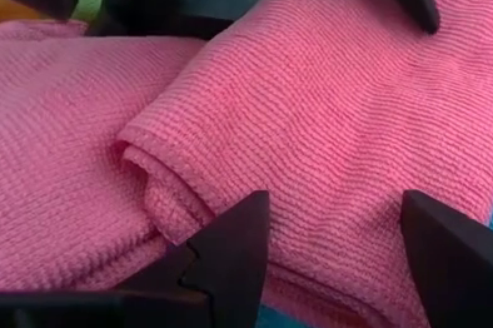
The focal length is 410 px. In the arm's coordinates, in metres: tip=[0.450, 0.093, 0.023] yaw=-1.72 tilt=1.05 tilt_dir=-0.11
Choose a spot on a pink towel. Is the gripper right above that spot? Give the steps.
Pink towel: pixel (319, 123)
Going straight down, the gripper lands at: (341, 206)
Error right in the image ≈ -0.004 m
Error up in the image ≈ 0.022 m
Image right, in the arm's axes = (cos(yaw), sin(yaw)) = (cos(-1.72), sin(-1.72)) = (-0.149, -0.989)
Image up, in the arm's axes = (-sin(yaw), cos(yaw)) = (0.989, -0.149)
Move = error right * image right + error up * image up = -0.004 * (-0.149, -0.989) + 0.022 * (0.989, -0.149) = (0.022, 0.001) m
New position = tip + move = (0.450, 0.093) + (0.022, 0.001) = (0.472, 0.094) m
Length of the move = sqrt(0.022^2 + 0.001^2) = 0.022 m
Lined up (within 0.02 m)? 0.022 >= 0.02, so no
